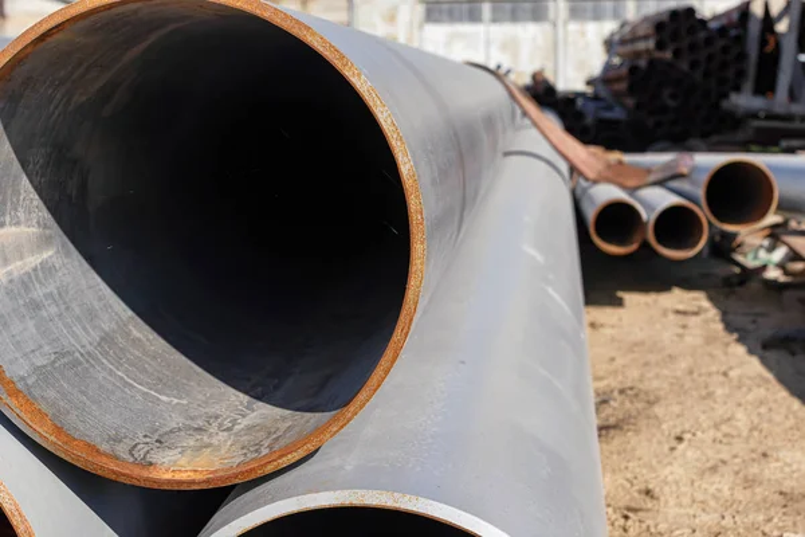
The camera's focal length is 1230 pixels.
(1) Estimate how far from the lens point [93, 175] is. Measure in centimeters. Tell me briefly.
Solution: Estimated at 207 cm.
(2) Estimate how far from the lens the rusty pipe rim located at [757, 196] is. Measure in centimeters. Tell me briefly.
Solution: Estimated at 350 cm.
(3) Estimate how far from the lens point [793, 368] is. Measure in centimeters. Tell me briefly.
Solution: Estimated at 318 cm.
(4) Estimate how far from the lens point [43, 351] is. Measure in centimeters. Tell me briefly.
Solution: Estimated at 197 cm.
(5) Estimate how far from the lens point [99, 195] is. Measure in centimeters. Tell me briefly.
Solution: Estimated at 209 cm.
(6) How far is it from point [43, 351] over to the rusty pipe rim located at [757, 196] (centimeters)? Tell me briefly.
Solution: Somewhere around 223 cm.
